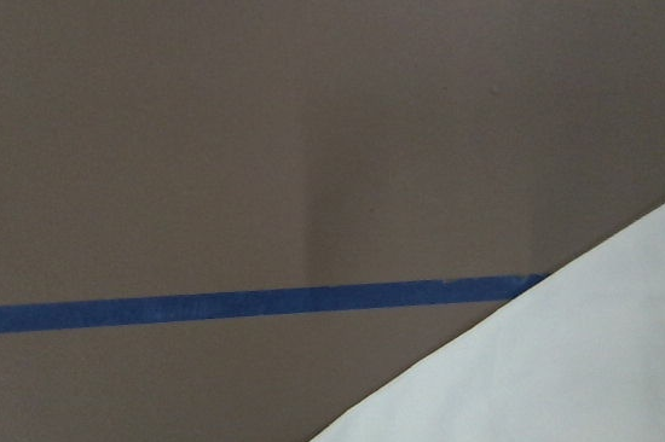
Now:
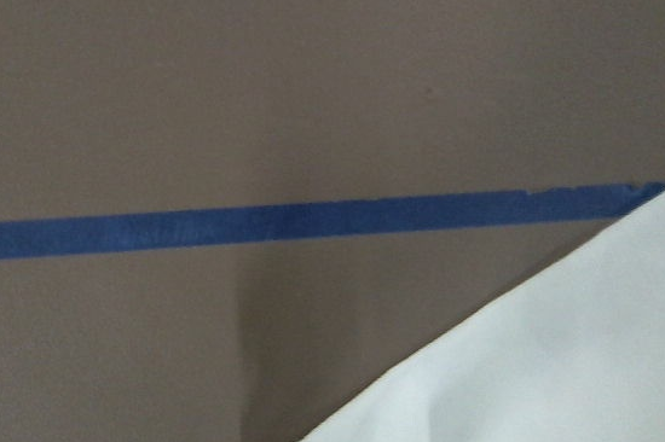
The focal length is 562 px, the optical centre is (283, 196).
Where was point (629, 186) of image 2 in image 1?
[516, 277]
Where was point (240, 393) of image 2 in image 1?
[237, 427]
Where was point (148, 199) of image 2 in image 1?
[175, 286]
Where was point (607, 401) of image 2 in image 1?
[506, 435]
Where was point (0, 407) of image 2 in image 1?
[63, 437]
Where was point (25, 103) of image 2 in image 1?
[94, 219]
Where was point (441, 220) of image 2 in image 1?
[383, 301]
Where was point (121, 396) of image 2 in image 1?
[151, 430]
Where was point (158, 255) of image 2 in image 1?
[182, 326]
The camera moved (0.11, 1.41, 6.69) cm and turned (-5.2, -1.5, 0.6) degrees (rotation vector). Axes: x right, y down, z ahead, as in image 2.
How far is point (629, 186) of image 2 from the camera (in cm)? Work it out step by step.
Match in image 1: (516, 277)
Lens distortion: small
Corrected for the turn = (516, 277) rotated by (5.2, 1.5, -0.6) degrees = (532, 224)
Shift in x = 532 - 629 = -97 px
Pixels from centre = 532 - 283 = 249 px
Depth = (focal length * move right - pixels from centre * move ahead) / shift = (562 * 0.11 - 249 * 6.69) / (-97) = (61.82 - 1665.81) / (-97) = -1603.99 / (-97) = 16.5 cm
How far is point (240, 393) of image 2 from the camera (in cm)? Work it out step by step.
Match in image 1: (237, 427)
Lens distortion: small
Corrected for the turn = (237, 427) rotated by (5.2, 1.5, -0.6) degrees = (255, 369)
Shift in y = 369 - 393 = -24 px
Pixels from centre = 369 - 196 = 173 px
Depth = (focal length * move down - pixels from centre * move ahead) / shift = (562 * 1.41 - 173 * 6.69) / (-24) = (792.42 - 1157.37) / (-24) = -364.95 / (-24) = 15.2 cm
